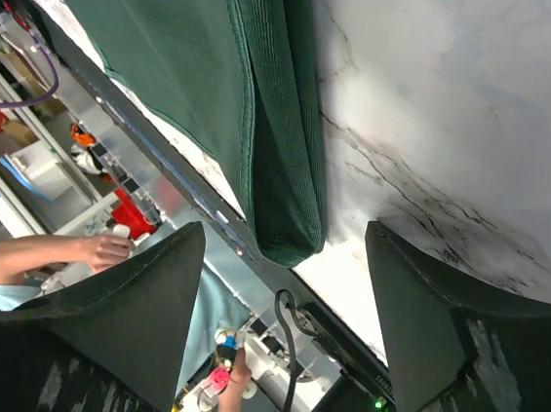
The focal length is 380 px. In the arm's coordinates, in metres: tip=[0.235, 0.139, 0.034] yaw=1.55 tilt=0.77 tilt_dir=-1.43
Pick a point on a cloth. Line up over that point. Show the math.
Cloth: pixel (201, 27)
Going straight down, the gripper lands at: (306, 209)
Offset right in the picture: about -0.062 m
Offset up in the picture: about 0.050 m
Picture right, in the arm's axes = (cos(yaw), sin(yaw)) = (cos(1.55), sin(1.55)) = (0.021, 1.000)
Picture up, in the arm's axes = (-sin(yaw), cos(yaw)) = (-1.000, 0.021)
Move = offset right * picture right + offset up * picture up = -0.062 * (0.021, 1.000) + 0.050 * (-1.000, 0.021) = (-0.051, -0.061) m
Goal = tip + move = (0.235, 0.139) + (-0.051, -0.061) = (0.184, 0.078) m
Distance to move = sqrt((-0.051)^2 + (-0.061)^2) = 0.080 m
Lined up before moving (within 0.02 m)? 0.080 >= 0.02, so no
